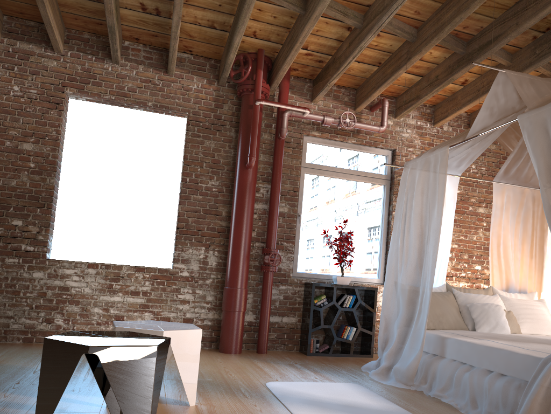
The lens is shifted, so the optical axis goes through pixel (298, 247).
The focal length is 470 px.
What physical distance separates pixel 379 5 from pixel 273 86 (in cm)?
169

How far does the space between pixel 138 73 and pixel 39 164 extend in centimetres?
146

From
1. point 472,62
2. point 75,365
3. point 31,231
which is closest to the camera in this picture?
point 75,365

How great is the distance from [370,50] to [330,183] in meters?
1.64

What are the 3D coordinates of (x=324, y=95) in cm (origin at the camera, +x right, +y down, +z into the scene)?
(29, -184, 573)

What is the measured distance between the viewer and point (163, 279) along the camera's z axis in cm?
533

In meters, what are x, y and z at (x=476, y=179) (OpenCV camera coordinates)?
(1.90, -0.74, 5.08)

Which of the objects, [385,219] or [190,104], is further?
[385,219]

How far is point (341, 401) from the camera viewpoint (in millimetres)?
3403

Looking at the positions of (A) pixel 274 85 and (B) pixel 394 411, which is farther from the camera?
(A) pixel 274 85

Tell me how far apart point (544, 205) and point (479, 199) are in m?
3.72

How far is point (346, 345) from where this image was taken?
578cm

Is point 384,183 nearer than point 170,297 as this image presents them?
No

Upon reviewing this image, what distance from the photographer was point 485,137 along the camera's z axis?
453cm

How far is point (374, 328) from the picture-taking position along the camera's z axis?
576cm

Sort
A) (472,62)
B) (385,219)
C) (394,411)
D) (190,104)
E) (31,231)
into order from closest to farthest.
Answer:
(394,411), (472,62), (31,231), (190,104), (385,219)

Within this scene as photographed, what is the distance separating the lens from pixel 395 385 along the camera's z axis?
161 inches

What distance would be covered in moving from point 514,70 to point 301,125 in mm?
2445

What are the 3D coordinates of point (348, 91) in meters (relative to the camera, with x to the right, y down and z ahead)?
(0.63, -2.01, 6.13)

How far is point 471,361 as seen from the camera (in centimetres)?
362

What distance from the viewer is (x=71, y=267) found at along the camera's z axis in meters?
5.05

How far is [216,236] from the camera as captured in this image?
553 cm

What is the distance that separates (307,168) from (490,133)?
227cm
